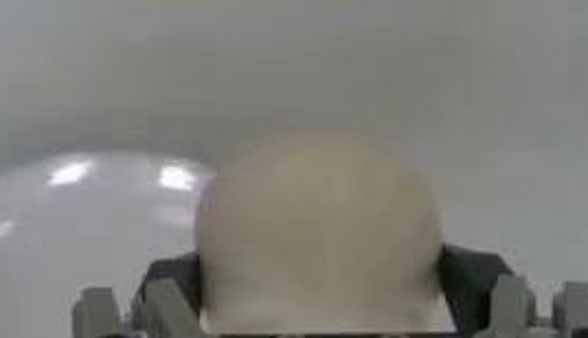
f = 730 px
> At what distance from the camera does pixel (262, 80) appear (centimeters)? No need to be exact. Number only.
46
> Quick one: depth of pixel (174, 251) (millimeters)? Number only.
433
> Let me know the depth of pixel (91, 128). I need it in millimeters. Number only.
436
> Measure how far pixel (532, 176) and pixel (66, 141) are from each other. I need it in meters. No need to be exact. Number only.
0.30
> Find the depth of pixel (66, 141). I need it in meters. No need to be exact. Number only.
0.43
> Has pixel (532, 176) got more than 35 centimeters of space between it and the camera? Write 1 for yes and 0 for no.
1
